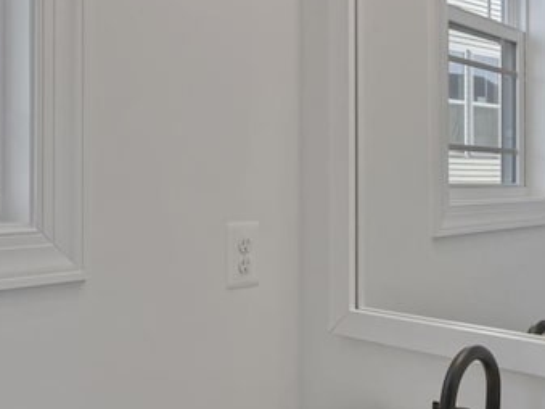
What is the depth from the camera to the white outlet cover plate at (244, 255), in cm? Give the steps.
Opposite edges: (242, 221), (242, 288)
Physical span across the view ≈ 12.9 cm
Span in the image = 288 - 221 = 67 px
Focal length ≈ 740 px
Depth = focal length × physical span / span in the image = 740 × 12.9 / 67 = 142.5 cm
